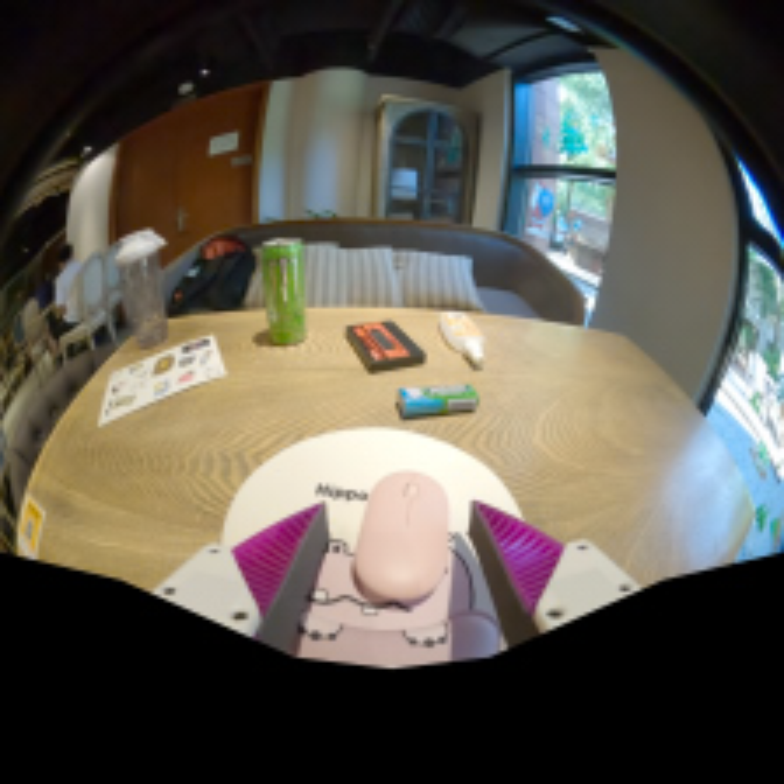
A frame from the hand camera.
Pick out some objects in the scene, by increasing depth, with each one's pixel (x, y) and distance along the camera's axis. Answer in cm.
- pink computer mouse: [400, 554], 17.4 cm
- white hippo mouse pad: [341, 470], 25.3 cm
- blue green small packet: [442, 400], 31.7 cm
- green drink can: [281, 257], 35.9 cm
- white sticker sheet: [194, 362], 38.4 cm
- black red cassette tape: [379, 344], 41.7 cm
- black backpack: [222, 274], 109.8 cm
- striped pillow: [334, 278], 111.3 cm
- striped pillow: [253, 299], 112.6 cm
- striped pillow: [425, 278], 117.0 cm

